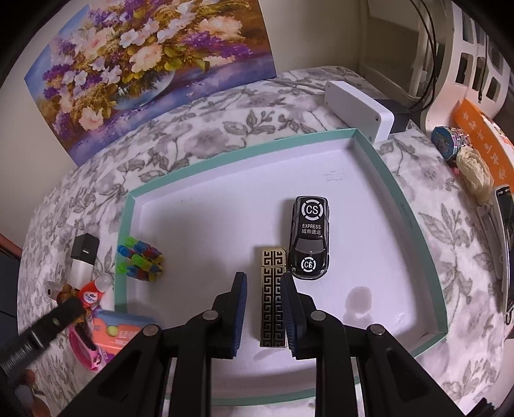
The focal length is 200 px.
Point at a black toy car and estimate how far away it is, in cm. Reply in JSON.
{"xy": [307, 259], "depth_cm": 14.7}
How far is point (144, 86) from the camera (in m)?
0.283
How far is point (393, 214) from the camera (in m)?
0.163
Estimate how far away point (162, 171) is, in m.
0.255
